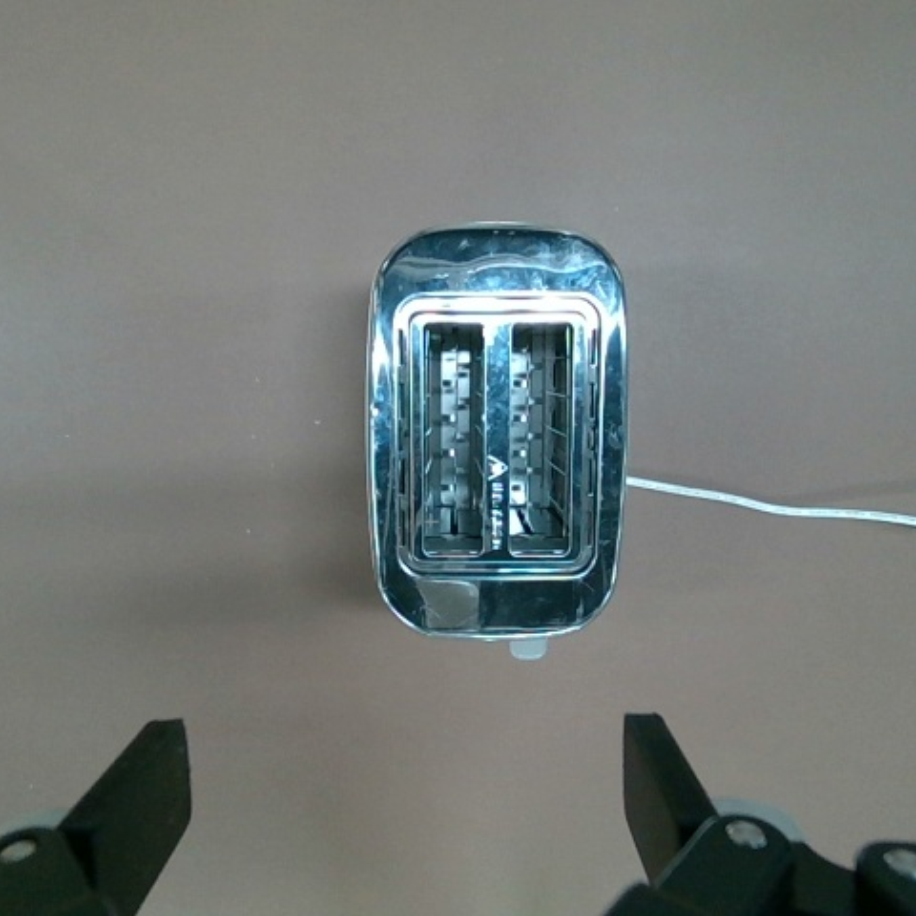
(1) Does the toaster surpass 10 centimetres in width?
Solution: Yes
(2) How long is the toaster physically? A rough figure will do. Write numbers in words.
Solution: Twenty-four centimetres
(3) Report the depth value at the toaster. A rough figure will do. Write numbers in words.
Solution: Forty-four centimetres
